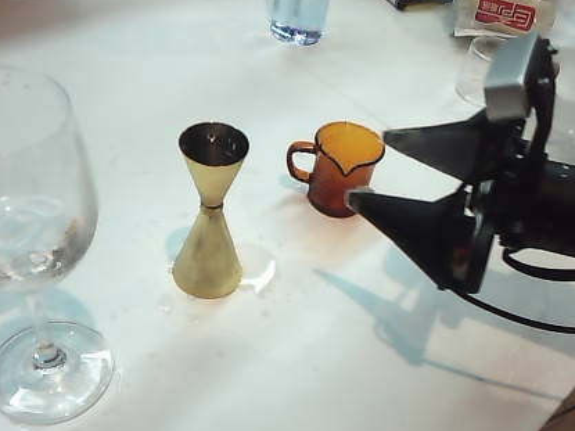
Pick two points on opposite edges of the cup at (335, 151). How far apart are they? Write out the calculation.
Actual span ≈ 7.4 cm
Endpoints: (310, 202), (350, 123)
Apparent span = √((350 - 310)² + (202 - 123)²) = 89 px
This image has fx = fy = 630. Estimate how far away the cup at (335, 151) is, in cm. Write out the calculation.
Depth = focal length · actual span / apparent span = 630 · 7.4 / 89 = 52.4 cm
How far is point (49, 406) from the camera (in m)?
0.38
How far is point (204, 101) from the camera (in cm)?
61.2
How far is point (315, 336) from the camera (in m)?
0.45
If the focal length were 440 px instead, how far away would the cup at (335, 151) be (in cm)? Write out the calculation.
Depth = focal length · actual span / apparent span = 440 · 7.4 / 89 = 36.6 cm
